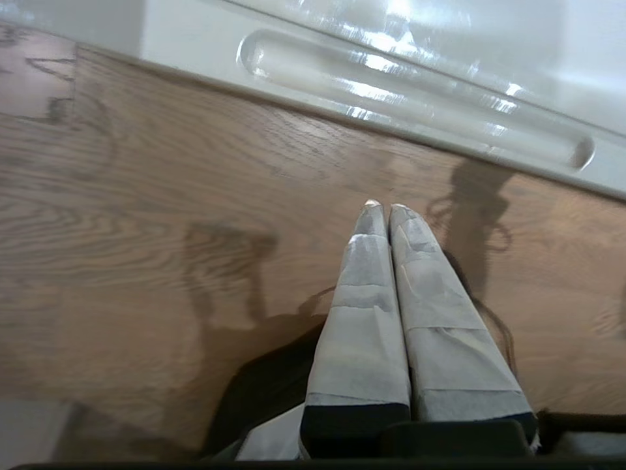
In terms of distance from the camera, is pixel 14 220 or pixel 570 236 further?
pixel 570 236

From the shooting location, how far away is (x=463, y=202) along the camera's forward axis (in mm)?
844

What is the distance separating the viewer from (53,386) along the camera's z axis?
2.663ft

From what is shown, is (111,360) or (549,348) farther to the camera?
(549,348)

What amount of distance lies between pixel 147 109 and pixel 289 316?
451mm

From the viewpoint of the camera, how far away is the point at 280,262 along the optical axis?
81.3 cm

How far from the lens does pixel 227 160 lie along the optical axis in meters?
0.727

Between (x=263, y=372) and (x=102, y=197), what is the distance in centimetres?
40.8

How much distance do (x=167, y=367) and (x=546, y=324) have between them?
34.95 inches

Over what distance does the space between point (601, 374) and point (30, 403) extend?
1.384 m

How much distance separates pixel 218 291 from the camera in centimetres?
81.0

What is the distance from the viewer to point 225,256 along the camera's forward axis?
2.582 ft

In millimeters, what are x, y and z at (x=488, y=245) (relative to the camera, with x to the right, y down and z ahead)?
(380, 23, 895)

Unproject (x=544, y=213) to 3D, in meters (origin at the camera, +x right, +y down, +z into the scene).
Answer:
(0.508, -0.048, 0.893)

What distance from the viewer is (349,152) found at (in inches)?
29.98

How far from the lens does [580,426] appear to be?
3.823 ft

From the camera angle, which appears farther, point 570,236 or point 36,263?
point 570,236
